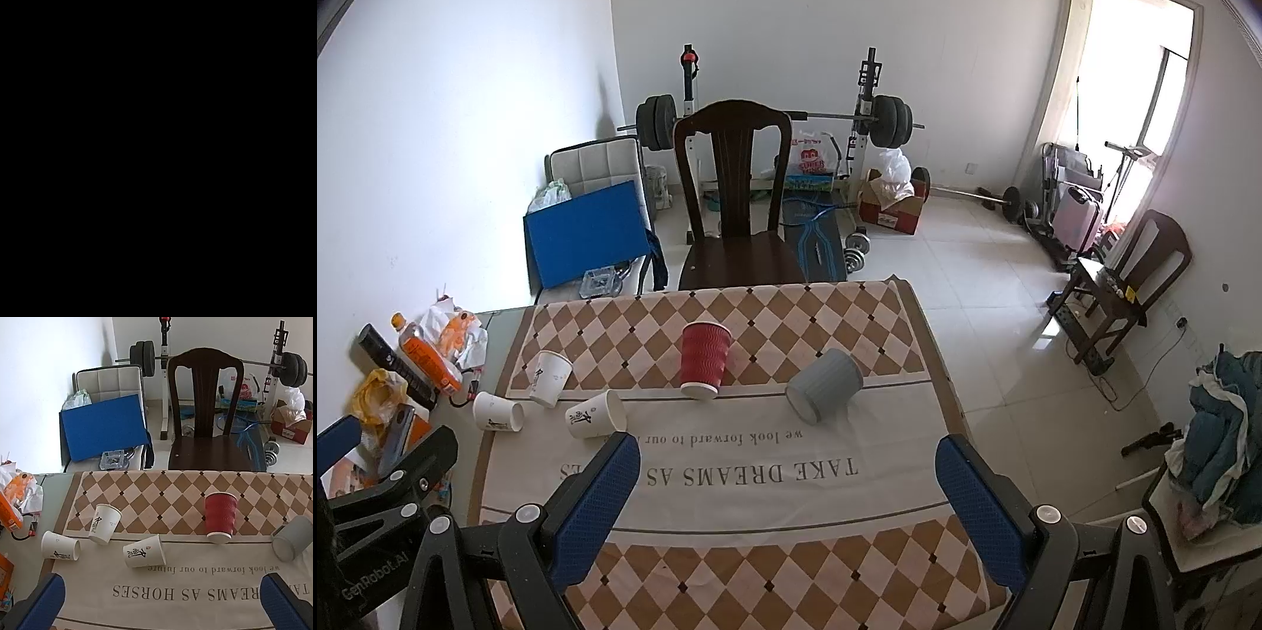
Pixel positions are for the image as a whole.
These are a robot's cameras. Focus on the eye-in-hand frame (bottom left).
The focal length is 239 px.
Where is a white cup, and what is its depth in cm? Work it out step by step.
Pixel: (145, 551)
Opposite edges: (124, 559), (163, 549)
Apparent size = sqrt((163 - 124)^2 + (559 - 549)^2) = 40 px
Actual size ≈ 9.2 cm
Distance = focal length * actual size / apparent size = 239 * 9.2 / 40 = 55.0 cm
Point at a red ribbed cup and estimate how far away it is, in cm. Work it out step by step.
Pixel: (220, 516)
Opposite edges: (220, 543), (221, 492)
Apparent size = sqrt((221 - 220)^2 + (543 - 492)^2) = 51 px
Actual size ≈ 13.0 cm
Distance = focal length * actual size / apparent size = 239 * 13.0 / 51 = 60.9 cm
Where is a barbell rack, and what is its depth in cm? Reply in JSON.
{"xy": [164, 347], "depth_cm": 166.4}
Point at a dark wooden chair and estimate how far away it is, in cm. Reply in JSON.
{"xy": [208, 417], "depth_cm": 130.8}
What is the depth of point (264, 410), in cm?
196.7
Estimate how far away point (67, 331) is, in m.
1.006
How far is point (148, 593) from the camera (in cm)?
52.6
